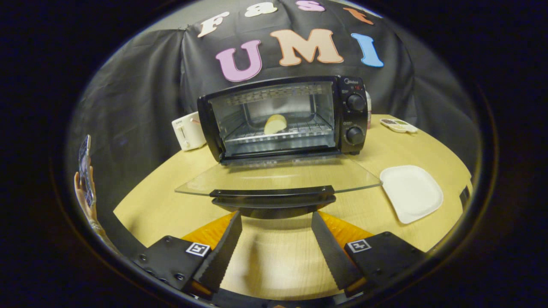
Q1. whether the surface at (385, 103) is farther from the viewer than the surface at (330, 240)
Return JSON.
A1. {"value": true}

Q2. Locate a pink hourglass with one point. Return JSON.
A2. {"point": null}

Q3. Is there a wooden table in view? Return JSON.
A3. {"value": true}

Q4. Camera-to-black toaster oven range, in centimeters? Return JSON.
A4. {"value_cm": 24.2}

